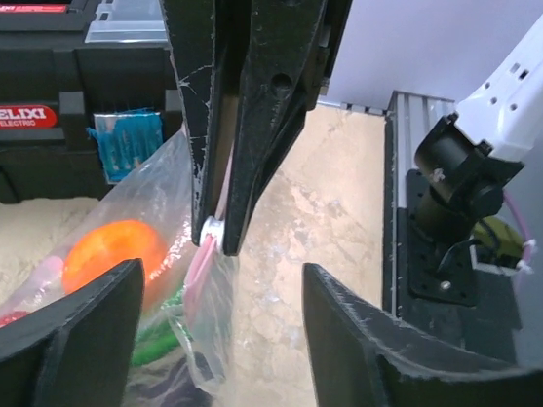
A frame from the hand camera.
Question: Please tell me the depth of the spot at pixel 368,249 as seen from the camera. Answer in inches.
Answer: about 19.8 in

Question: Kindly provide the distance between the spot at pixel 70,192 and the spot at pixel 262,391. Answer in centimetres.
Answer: about 32.4 cm

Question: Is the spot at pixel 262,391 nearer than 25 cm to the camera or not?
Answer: no

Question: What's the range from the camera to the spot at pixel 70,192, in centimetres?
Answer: about 50.0 cm

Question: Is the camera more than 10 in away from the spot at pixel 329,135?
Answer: yes

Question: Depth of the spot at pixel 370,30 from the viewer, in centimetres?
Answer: about 65.8 cm

